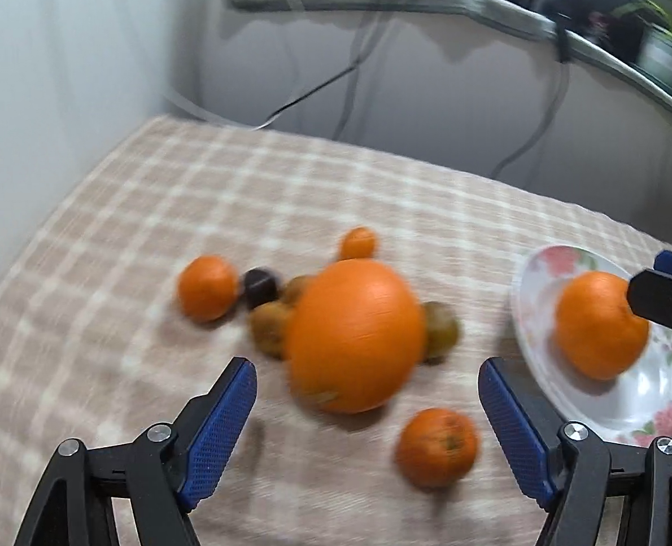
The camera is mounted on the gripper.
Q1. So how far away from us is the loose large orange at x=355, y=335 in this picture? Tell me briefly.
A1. Roughly 0.136 metres from the viewpoint.

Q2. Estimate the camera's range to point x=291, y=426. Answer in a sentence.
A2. The camera is 0.160 metres from point x=291, y=426.

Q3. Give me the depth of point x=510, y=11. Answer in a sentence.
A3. That's 0.303 metres.

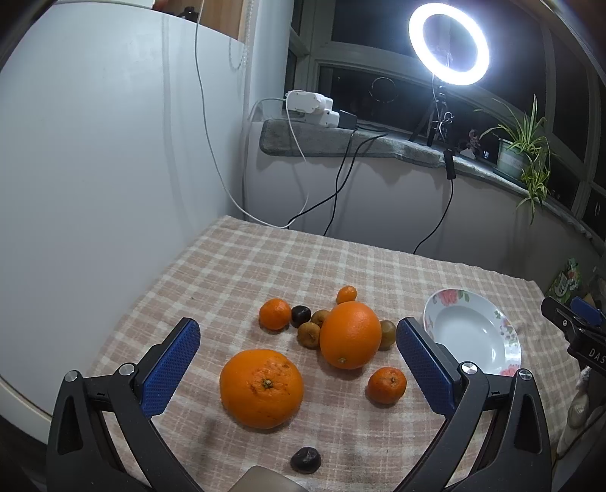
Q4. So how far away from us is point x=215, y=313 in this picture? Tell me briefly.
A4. Roughly 0.274 metres from the viewpoint.

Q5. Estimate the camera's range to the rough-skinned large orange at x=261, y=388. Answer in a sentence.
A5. The camera is 0.156 metres from the rough-skinned large orange at x=261, y=388.

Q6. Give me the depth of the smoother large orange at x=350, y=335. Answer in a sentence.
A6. That's 0.203 metres.

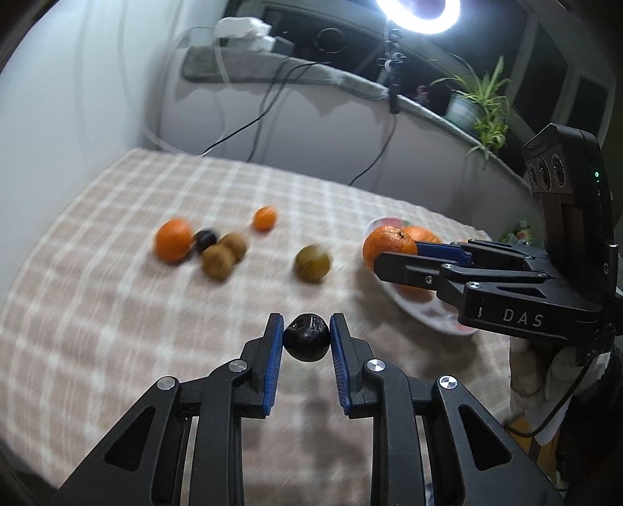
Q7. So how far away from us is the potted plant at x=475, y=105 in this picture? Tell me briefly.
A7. Roughly 0.432 metres from the viewpoint.

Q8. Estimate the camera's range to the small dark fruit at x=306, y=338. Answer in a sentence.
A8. The camera is 0.110 metres from the small dark fruit at x=306, y=338.

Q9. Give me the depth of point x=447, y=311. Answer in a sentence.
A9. That's 0.232 metres.

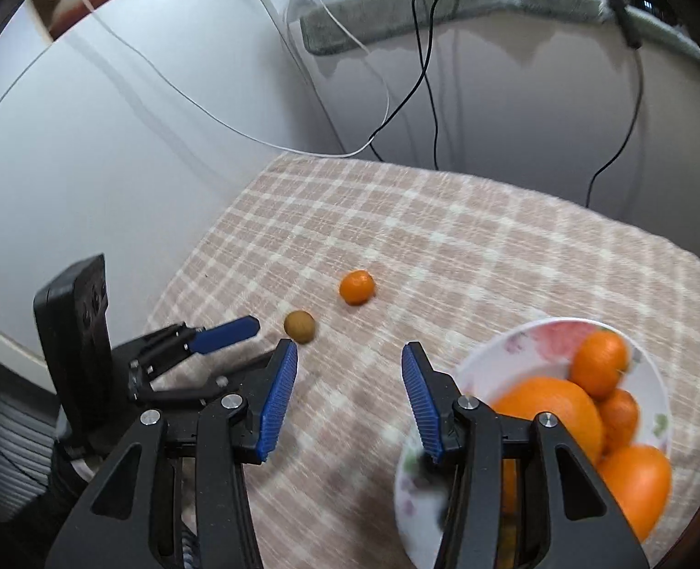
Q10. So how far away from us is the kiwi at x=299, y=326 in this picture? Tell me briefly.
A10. Roughly 0.214 metres from the viewpoint.

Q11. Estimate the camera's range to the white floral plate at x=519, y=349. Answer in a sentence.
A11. The camera is 0.134 metres from the white floral plate at x=519, y=349.

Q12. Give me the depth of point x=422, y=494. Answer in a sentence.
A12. That's 0.115 metres.

